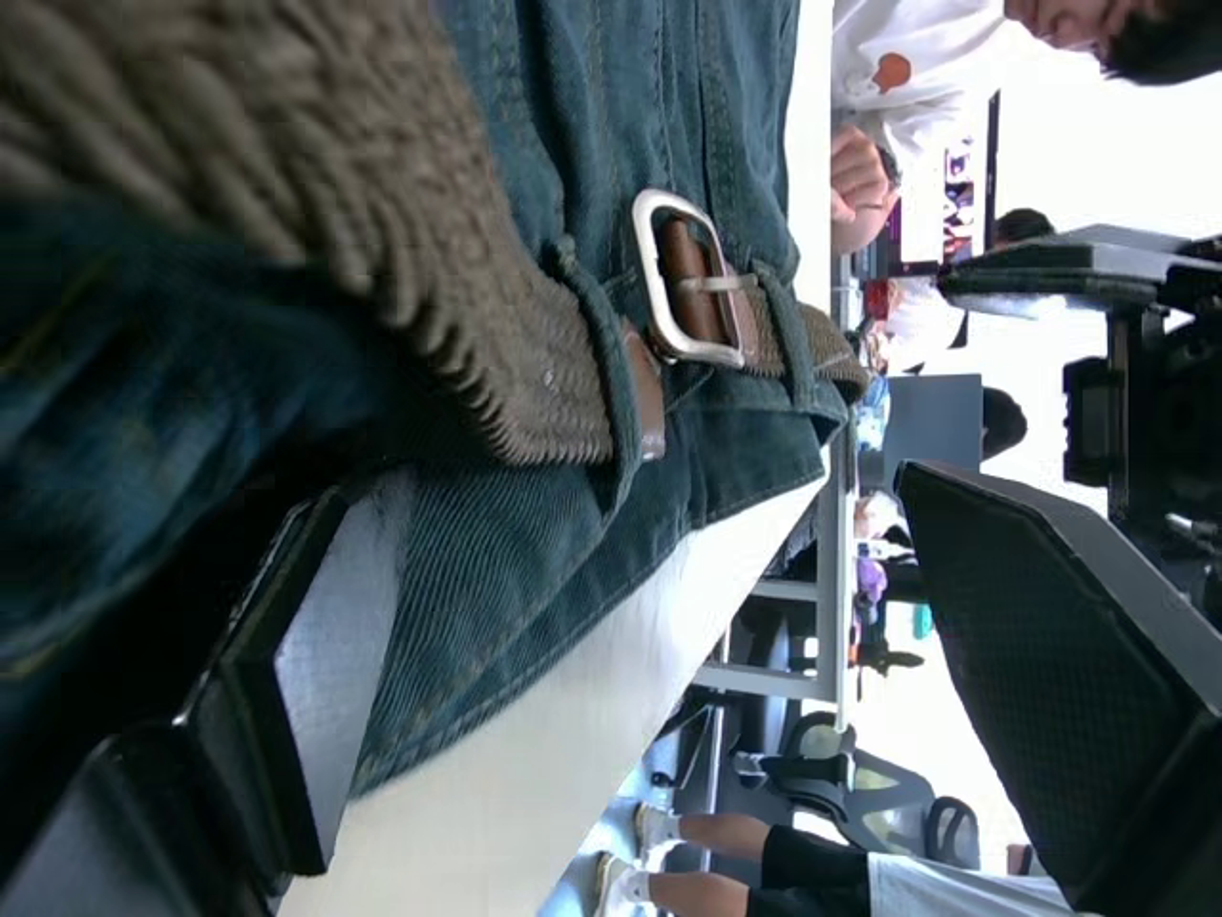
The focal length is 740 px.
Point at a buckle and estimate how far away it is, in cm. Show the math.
Location: (673, 342)
Endpoints: (677, 196), (703, 362)
Span in pixels = √((703 - 677)² + (362 - 196)²) = 168 px
Real span ≈ 3.8 cm
Distance from the camera = focal length · real span / span in pixels = 740 · 3.8 / 168 = 16.7 cm
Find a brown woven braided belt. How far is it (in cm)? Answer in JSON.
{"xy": [163, 104], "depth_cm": 5.2}
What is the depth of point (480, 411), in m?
0.08
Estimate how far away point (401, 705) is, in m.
0.10
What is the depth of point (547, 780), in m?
0.17
